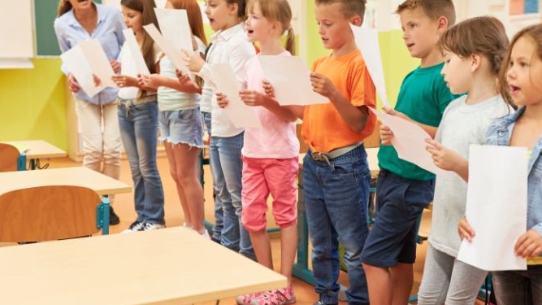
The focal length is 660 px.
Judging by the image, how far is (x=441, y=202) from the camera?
75.9 inches

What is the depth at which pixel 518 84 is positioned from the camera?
1.58m

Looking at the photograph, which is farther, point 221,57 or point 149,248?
point 221,57

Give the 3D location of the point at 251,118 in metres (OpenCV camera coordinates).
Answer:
(-0.08, -0.14, 2.72)

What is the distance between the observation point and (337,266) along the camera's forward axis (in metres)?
2.77

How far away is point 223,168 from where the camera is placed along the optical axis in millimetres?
3203

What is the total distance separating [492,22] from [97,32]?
10.1ft

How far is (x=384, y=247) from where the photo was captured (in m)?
2.27

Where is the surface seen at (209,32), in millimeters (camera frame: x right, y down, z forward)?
(-734, -1418, 7781)

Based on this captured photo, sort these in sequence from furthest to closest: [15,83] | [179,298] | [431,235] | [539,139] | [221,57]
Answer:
[15,83], [221,57], [431,235], [539,139], [179,298]

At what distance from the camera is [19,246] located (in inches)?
68.0

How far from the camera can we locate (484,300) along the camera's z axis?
3.07 meters

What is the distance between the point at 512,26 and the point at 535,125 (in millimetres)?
3575

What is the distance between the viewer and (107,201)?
2234 mm

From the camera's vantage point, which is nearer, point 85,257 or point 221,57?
point 85,257

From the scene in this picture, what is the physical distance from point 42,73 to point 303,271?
4.98m

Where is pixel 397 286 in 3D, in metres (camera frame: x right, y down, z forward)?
(0.47, 0.50, 2.47)

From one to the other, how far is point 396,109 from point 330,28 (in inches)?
16.5

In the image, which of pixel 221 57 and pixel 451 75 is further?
pixel 221 57

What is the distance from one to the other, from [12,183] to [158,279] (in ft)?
4.69

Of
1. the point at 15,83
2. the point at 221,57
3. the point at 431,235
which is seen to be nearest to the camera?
the point at 431,235

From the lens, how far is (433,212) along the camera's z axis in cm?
196

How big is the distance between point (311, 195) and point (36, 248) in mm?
1191
